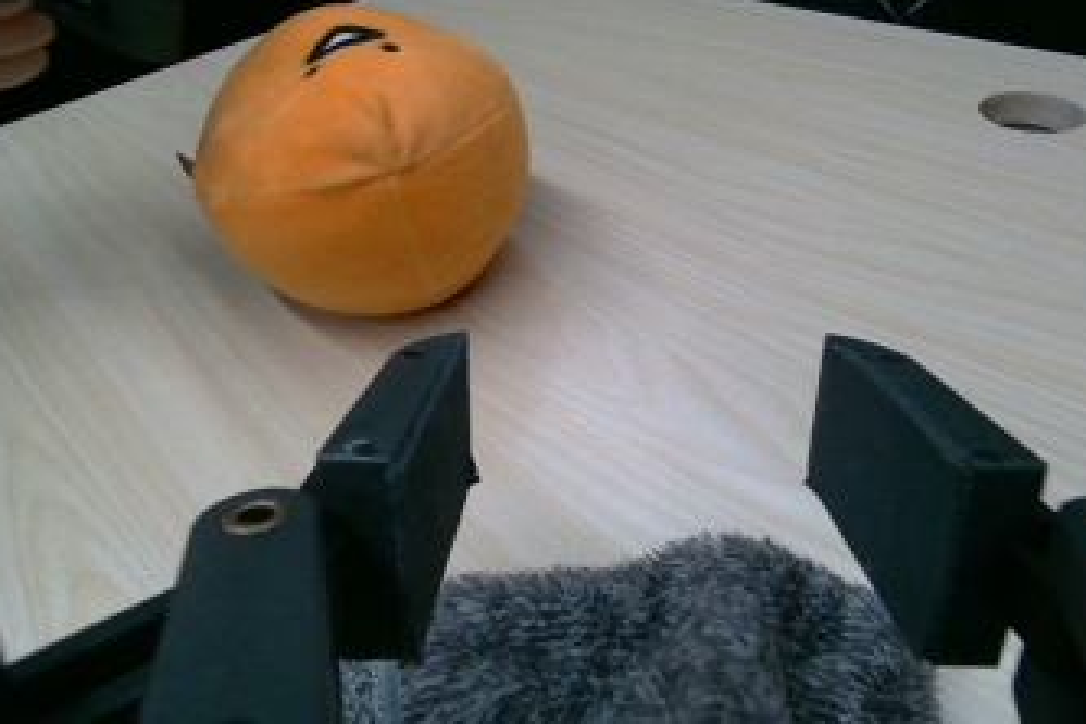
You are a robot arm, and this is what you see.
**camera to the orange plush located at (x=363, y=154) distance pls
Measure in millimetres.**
The camera is 225 millimetres from the orange plush located at (x=363, y=154).

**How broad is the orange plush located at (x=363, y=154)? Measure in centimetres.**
Maybe 11.1 centimetres.

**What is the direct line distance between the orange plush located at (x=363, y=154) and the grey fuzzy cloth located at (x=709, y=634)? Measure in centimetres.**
I get 17.2 centimetres.

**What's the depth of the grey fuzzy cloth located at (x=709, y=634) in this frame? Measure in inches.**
About 5.4 inches.

